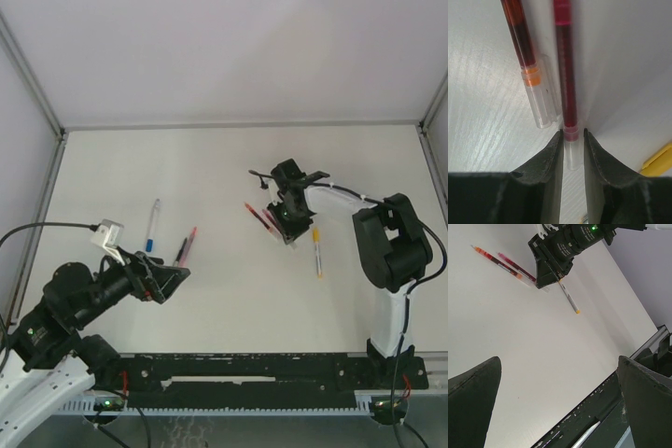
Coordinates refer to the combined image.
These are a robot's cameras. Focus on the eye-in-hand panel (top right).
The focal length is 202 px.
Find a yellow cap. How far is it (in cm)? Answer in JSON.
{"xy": [664, 158], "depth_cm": 15.8}
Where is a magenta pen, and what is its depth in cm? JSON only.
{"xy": [565, 70], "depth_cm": 11.7}
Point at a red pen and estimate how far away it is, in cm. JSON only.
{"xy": [519, 32], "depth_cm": 10.5}
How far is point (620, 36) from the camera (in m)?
0.112
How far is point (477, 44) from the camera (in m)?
0.117
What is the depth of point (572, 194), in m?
0.197
